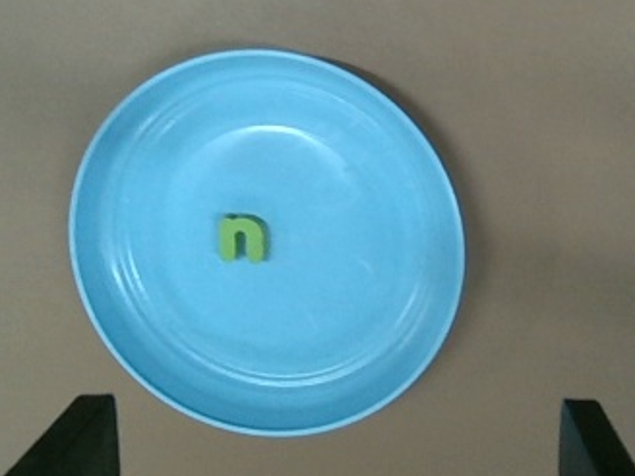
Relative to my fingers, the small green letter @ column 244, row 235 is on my left.
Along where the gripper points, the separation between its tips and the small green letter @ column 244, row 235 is 22.7 centimetres.
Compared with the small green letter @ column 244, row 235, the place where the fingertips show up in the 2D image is lower.
